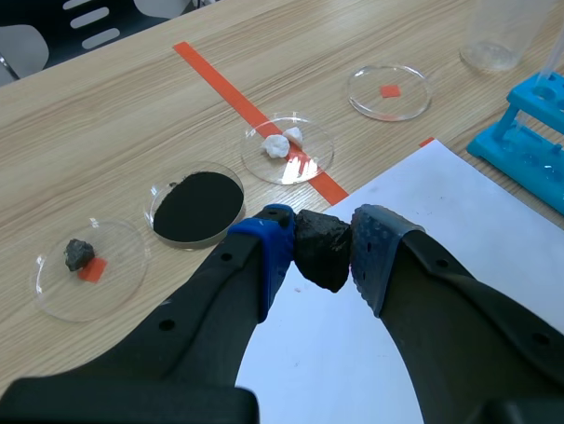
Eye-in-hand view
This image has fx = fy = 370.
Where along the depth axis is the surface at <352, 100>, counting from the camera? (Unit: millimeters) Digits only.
401
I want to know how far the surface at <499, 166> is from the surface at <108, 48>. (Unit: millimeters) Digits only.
483
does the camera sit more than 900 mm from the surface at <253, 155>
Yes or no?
no
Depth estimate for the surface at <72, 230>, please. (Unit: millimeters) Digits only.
321
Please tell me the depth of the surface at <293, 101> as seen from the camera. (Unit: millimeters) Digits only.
408
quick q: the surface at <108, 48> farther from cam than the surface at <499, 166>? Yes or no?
yes
